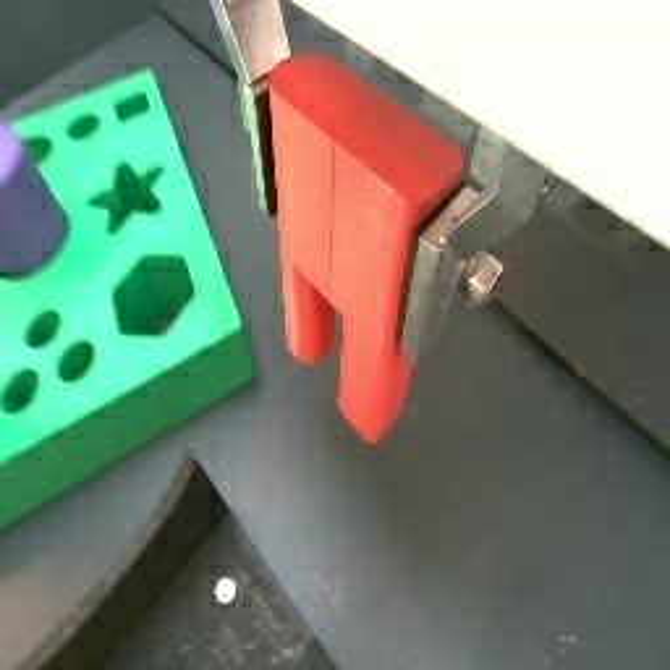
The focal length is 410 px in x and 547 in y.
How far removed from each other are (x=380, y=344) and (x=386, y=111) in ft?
0.184

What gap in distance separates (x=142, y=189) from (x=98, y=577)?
203 millimetres

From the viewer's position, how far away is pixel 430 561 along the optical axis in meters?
0.233

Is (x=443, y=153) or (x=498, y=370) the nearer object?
(x=443, y=153)

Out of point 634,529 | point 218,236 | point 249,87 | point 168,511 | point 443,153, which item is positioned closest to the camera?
point 443,153

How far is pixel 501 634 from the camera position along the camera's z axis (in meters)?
0.217

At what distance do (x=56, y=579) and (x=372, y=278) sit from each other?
0.236 m

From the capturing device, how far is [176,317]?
0.303 m

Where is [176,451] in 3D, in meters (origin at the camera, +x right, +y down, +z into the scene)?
(-0.098, 0.057, 0.265)

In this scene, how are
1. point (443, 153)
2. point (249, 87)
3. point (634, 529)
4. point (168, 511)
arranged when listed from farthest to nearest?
point (634, 529) > point (168, 511) > point (249, 87) > point (443, 153)

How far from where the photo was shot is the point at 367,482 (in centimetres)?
25.3

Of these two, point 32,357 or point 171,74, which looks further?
point 171,74

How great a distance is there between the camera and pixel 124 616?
201 millimetres

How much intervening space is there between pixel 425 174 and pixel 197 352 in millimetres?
168

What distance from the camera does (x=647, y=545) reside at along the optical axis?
0.233 metres

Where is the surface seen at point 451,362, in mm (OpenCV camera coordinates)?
(87, 14, 285)

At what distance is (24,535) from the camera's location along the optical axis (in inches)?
9.69

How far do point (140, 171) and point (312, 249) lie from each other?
21.4cm

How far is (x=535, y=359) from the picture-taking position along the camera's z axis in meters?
0.284

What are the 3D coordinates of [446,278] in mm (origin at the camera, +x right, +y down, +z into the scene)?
(32, -11, 111)

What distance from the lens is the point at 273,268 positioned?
1.063 ft

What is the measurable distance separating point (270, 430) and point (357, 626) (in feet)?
0.334
